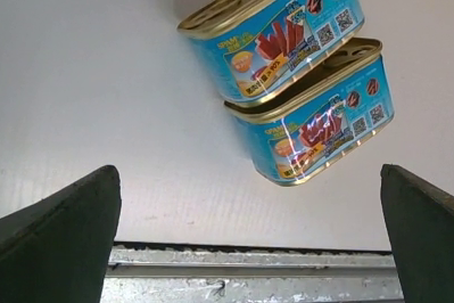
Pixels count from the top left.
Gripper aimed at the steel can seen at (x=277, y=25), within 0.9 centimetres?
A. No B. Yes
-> A
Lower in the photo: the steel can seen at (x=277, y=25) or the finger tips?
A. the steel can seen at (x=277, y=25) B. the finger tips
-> B
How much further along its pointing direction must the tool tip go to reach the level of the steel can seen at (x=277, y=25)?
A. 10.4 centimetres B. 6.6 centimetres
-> A
